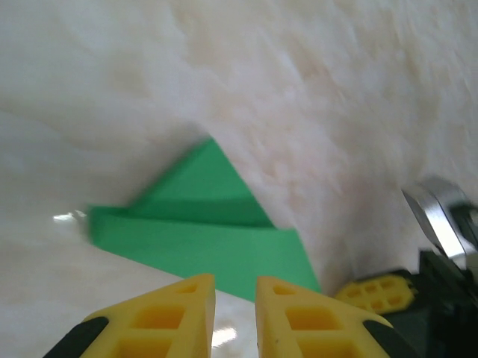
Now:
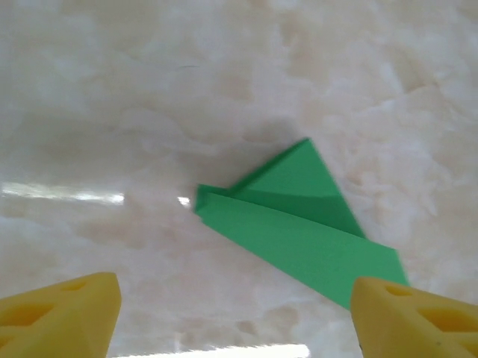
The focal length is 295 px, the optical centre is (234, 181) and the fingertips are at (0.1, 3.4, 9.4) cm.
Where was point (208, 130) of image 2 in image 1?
[98, 136]
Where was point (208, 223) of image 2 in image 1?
[110, 249]
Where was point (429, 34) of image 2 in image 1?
[317, 25]
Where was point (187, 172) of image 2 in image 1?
[75, 189]
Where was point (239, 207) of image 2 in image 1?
[141, 227]
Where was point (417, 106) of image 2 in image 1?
[315, 92]
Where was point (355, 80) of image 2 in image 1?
[257, 68]
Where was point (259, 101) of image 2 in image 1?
[158, 96]
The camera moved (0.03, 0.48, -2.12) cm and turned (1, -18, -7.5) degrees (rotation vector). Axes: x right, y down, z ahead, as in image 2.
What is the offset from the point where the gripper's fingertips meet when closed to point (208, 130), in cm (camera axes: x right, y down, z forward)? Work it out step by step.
Match in image 1: (98, 136)
Lens distortion: small
With the camera's turn undone = (98, 136) rotated by (-1, 18, 7.5) degrees = (205, 135)
Shift in y = 135 − 130 = 5 px, too small to triangulate
Depth ≈ 16.6 cm
Right of the camera = (x − centre x) × depth ÷ focal length = (208 − 234) × 16.6 ÷ 295 = -1.5 cm
Down from the camera = (y − centre y) × depth ÷ focal length = (130 − 181) × 16.6 ÷ 295 = -2.9 cm
From the fingertips = (right, down, depth) − fingertips = (-1.5, -2.9, 16.6) − (0.1, 3.4, 9.4) = (-1.6, -6.3, 7.2) cm
Between the fingers? no
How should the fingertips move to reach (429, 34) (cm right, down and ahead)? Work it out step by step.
Match in image 1: (317, 25)
Lens distortion: small, but the parallax is too slight for a reliable depth
Depth ≈ 20.8 cm
Right of the camera ≈ 14.0 cm
Down from the camera ≈ -10.5 cm
From the fingertips = (right, down, depth) − fingertips = (14.0, -10.5, 20.8) − (0.1, 3.4, 9.4) = (13.9, -13.9, 11.4) cm
Between the fingers? no
